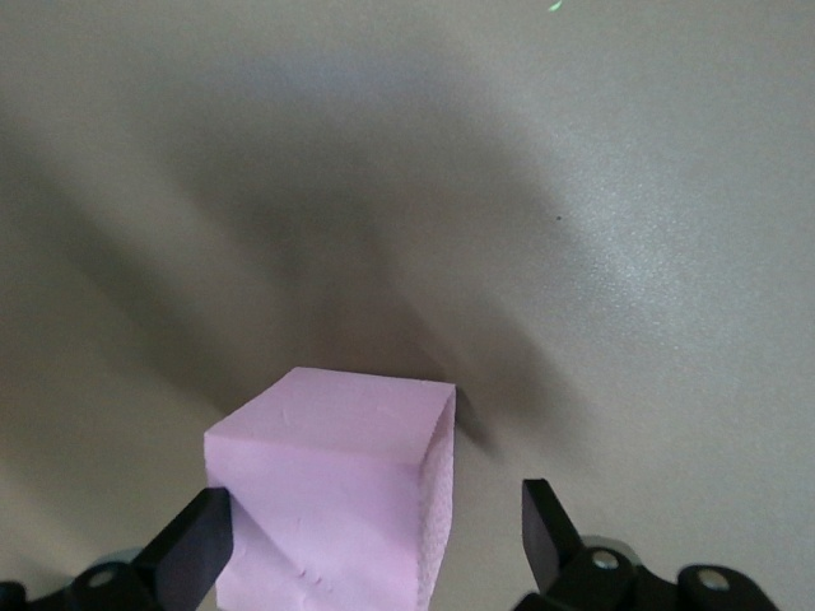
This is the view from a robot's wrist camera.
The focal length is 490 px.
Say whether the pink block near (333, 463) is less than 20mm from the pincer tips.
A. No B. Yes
A.

